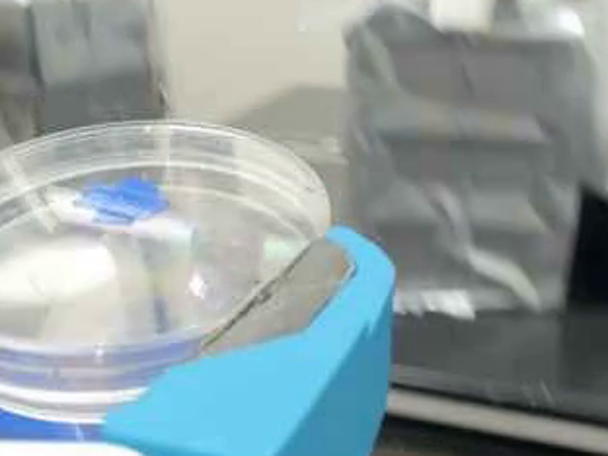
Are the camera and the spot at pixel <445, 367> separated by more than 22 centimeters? yes
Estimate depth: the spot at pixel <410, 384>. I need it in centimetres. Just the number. 30.1
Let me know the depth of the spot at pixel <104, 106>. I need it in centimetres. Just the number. 44.3
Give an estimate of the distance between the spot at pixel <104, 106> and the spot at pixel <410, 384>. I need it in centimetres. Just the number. 23.2
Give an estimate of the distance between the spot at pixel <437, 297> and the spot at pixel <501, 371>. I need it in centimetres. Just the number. 5.4
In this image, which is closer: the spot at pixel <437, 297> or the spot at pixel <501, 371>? spot at pixel <501, 371>
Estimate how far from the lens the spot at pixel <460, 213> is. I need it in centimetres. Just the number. 33.6
